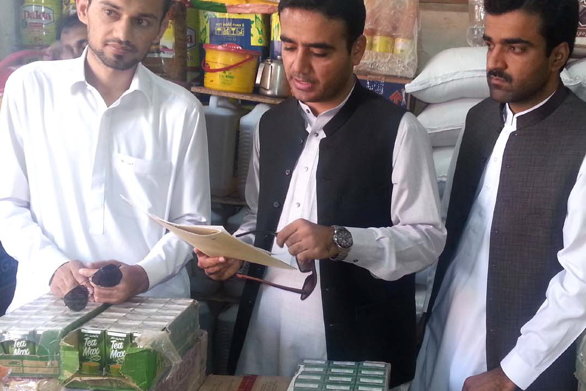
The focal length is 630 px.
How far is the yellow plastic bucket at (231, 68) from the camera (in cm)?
266.0
